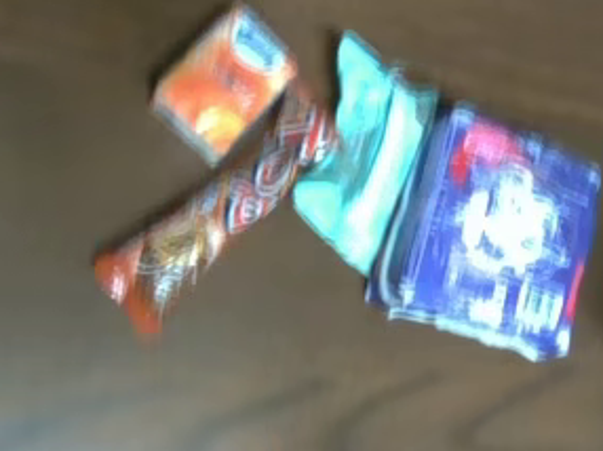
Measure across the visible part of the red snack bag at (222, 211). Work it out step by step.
True span ≈ 16.4 cm
Edges: (119, 302), (330, 117)
Span in pixels = √((330 − 119)² + (302 − 117)²) = 281 px
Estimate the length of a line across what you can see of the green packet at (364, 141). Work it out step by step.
True span ≈ 11.2 cm
Edges: (329, 244), (390, 69)
Span in pixels = √((390 − 329)² + (244 − 69)²) = 185 px
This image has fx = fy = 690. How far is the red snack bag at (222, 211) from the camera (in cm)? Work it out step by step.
Depth = focal length × true span ÷ span in pixels = 690 × 16.4 ÷ 281 = 40.3 cm
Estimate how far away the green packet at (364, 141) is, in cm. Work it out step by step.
Depth = focal length × true span ÷ span in pixels = 690 × 11.2 ÷ 185 = 41.8 cm
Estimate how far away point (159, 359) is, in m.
0.402
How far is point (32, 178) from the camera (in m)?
0.381
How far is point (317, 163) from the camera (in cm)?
40.9
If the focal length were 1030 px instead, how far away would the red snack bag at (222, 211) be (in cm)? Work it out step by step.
Depth = focal length × true span ÷ span in pixels = 1030 × 16.4 ÷ 281 = 60.1 cm
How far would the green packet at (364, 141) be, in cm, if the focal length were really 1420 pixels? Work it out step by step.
Depth = focal length × true span ÷ span in pixels = 1420 × 11.2 ÷ 185 = 86.0 cm
